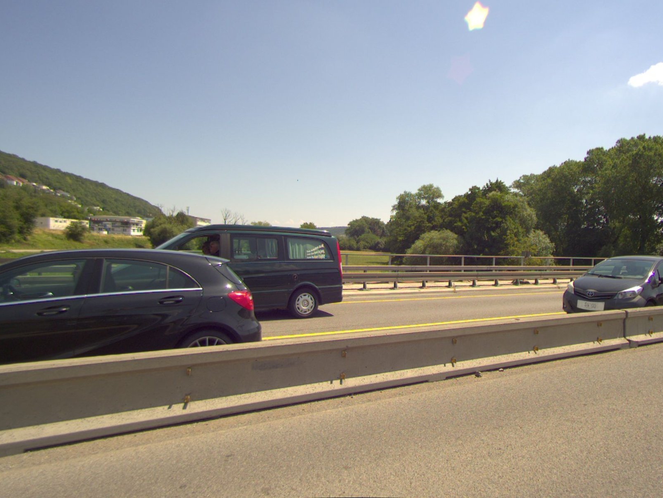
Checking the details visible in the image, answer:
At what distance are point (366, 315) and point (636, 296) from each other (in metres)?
5.71

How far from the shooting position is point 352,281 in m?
9.46

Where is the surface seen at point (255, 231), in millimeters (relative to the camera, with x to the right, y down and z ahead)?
(-1562, -351, 8673)

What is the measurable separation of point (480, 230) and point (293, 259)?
2643 inches

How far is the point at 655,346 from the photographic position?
620 cm

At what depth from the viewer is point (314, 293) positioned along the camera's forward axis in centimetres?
901

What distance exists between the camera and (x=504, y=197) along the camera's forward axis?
7307 cm

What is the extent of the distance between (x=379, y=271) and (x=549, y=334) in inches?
353

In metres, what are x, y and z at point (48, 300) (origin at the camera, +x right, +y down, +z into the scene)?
(-2.43, 0.43, 3.70)

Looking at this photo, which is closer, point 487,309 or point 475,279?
point 487,309

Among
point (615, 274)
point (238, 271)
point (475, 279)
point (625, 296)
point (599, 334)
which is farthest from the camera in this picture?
point (475, 279)

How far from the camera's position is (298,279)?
887 cm

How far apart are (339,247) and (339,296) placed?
3.65ft

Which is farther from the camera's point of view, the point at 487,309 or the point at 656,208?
the point at 656,208

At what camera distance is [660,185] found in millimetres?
73596

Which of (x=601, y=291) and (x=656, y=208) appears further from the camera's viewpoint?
(x=656, y=208)

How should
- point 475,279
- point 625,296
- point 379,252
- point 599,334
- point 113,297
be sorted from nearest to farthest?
point 113,297 < point 599,334 < point 625,296 < point 379,252 < point 475,279

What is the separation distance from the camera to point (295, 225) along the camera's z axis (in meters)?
9.06

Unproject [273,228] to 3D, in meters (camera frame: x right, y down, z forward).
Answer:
(-1.23, -0.43, 8.89)

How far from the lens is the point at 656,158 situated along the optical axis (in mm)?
72522

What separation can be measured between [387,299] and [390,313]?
8.12ft

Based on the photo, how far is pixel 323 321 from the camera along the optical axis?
8502mm

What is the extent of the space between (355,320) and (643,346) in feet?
16.7
